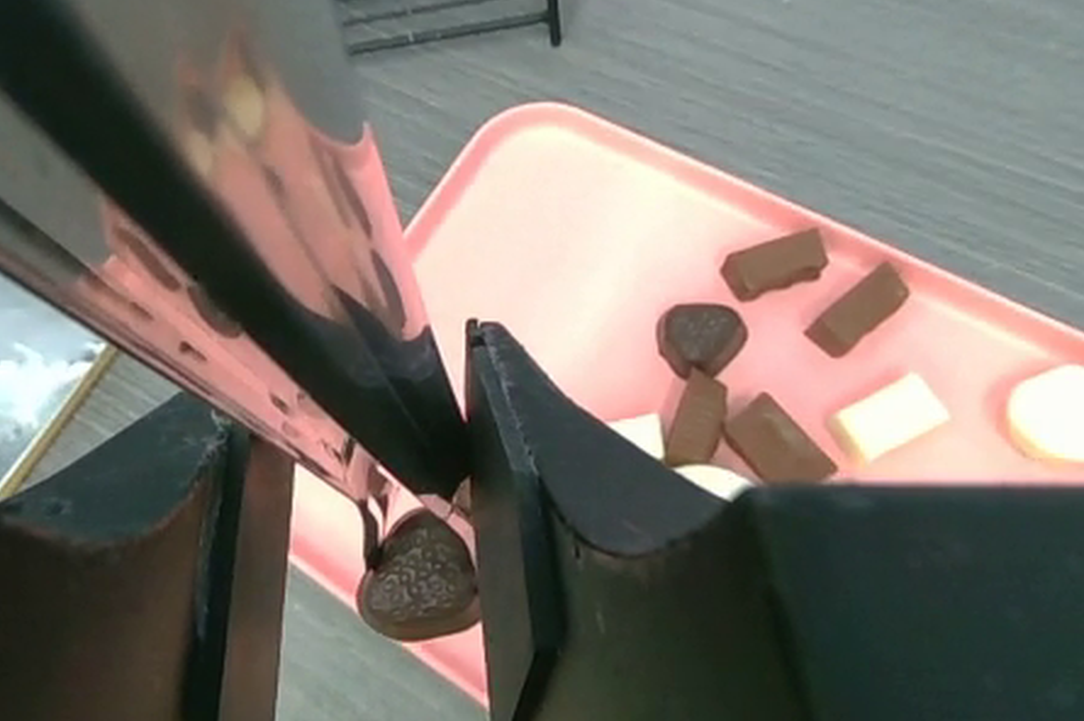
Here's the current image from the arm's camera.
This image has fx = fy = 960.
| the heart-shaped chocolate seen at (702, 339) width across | 3.1 cm |
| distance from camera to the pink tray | 40.2 cm |
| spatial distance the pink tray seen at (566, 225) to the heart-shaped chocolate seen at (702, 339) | 7.6 cm |
